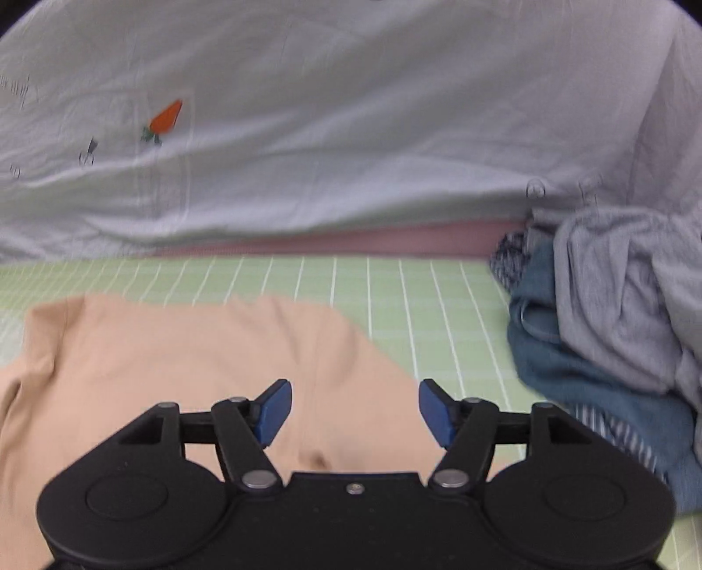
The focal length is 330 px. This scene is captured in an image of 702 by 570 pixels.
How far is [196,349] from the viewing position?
28.0cm

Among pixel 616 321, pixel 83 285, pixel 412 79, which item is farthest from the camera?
pixel 83 285

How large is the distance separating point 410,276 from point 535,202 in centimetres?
19.1

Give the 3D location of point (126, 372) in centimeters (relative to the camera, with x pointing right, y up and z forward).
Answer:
(-22.0, -6.5, 25.1)

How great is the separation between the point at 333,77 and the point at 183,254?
0.284 m

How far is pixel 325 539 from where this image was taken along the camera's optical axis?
42 millimetres

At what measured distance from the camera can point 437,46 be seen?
24.7 centimetres

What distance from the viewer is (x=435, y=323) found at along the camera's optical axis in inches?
12.44

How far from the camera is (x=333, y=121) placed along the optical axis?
31.5 centimetres

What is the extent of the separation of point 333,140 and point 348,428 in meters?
0.290

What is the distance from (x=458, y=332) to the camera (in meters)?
0.308

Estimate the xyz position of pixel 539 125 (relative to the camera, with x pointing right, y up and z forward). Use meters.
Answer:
(0.211, 0.208, 0.296)

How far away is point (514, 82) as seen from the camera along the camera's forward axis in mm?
265

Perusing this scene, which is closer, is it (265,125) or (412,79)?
(412,79)

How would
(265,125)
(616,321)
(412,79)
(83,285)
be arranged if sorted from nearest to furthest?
(616,321)
(412,79)
(265,125)
(83,285)

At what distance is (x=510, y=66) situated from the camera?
0.828 ft

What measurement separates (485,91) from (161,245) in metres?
0.440

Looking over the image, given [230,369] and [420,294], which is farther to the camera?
[420,294]

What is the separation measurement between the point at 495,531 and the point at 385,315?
0.283 metres

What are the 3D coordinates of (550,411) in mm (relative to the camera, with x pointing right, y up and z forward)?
(56, -31, 80)

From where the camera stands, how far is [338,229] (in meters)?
0.378

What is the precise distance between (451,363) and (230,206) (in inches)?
12.01

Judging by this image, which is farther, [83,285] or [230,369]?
[83,285]
